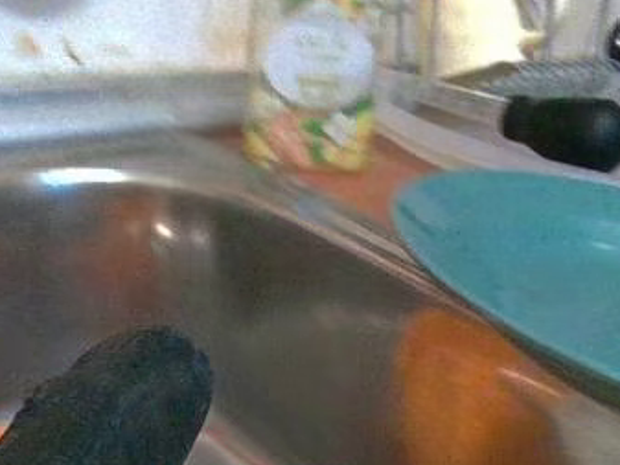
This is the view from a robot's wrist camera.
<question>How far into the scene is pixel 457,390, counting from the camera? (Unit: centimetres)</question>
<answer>around 30.8 cm</answer>
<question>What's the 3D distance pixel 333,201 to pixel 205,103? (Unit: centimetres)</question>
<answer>around 14.3 cm</answer>
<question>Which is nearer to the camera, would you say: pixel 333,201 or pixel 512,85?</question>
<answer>pixel 333,201</answer>
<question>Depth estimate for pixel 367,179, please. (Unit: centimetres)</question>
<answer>around 45.4 cm</answer>
